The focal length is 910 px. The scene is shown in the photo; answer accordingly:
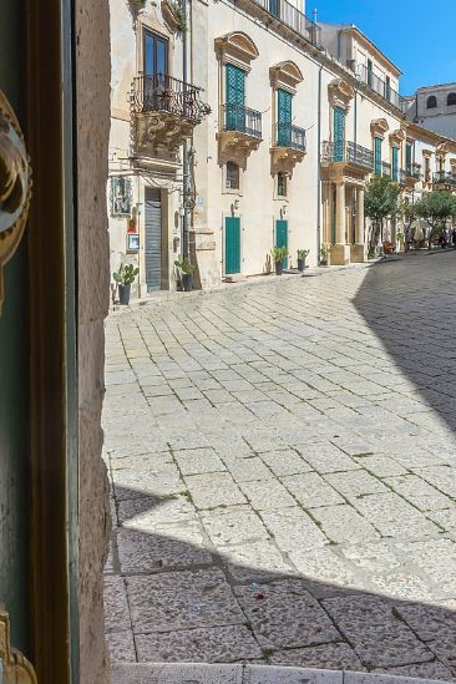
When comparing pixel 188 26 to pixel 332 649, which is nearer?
pixel 332 649

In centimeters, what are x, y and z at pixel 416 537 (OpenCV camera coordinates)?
(76, 79, 364)

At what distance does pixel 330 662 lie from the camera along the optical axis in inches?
97.0

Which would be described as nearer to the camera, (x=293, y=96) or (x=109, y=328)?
(x=109, y=328)

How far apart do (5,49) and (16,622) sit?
26.8 inches

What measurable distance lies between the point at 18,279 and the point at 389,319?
11.5 m

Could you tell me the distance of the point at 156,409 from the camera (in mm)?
6302

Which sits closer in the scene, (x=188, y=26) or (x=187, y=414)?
(x=187, y=414)

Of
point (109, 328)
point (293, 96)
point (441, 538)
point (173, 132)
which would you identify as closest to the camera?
point (441, 538)

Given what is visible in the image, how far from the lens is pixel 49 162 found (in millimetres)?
1183

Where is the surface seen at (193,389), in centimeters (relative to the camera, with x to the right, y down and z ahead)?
(-26, 37, 704)

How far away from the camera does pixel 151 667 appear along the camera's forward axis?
232cm

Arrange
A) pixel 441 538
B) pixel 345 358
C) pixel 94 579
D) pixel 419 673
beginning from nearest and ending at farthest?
pixel 94 579, pixel 419 673, pixel 441 538, pixel 345 358

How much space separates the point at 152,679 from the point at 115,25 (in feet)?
49.7

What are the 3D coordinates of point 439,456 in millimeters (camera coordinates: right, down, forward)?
(1157, 630, 4974)

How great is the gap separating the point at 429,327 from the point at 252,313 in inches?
122

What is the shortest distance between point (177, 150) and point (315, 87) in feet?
32.9

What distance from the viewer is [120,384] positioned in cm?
732

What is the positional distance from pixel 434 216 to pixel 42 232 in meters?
42.5

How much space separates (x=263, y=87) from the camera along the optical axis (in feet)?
76.2

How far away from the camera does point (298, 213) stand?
25487mm

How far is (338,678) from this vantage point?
2.23 metres

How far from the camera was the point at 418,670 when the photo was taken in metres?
2.42
